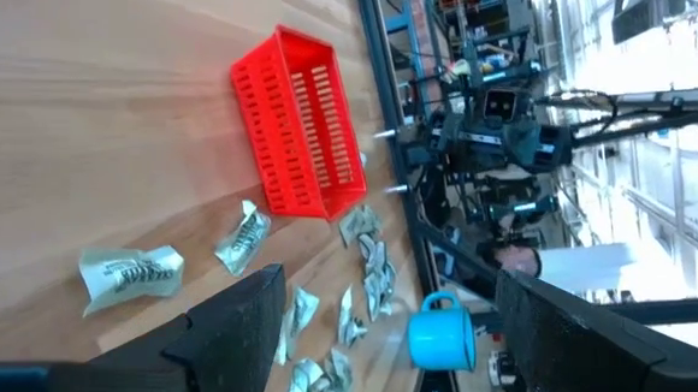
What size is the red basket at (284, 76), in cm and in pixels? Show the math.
True size ≈ 14.4 cm
Edges: (273, 33), (328, 218)
Apparent size = √((328 - 273)² + (218 - 33)²) = 193 px
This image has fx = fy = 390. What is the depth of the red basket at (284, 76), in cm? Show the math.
Distance from the camera = focal length × true size / apparent size = 390 × 14.4 / 193 = 29.1 cm
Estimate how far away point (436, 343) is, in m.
0.64
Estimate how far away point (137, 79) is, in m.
0.23
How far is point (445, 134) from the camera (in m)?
0.60
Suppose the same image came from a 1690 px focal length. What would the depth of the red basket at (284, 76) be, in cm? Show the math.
Distance from the camera = focal length × true size / apparent size = 1690 × 14.4 / 193 = 126.1 cm
